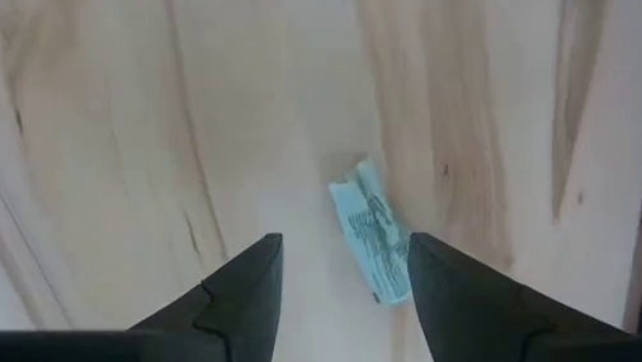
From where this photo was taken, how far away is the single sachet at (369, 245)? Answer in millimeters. 145 millimeters
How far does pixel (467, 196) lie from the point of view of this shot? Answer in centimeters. 15.5 centimeters
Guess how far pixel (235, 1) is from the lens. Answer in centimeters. 11.6 centimeters
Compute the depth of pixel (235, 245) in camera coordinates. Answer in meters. 0.145 meters
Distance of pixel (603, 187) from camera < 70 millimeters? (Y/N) N
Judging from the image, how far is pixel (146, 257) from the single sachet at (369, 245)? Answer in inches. 3.1 inches
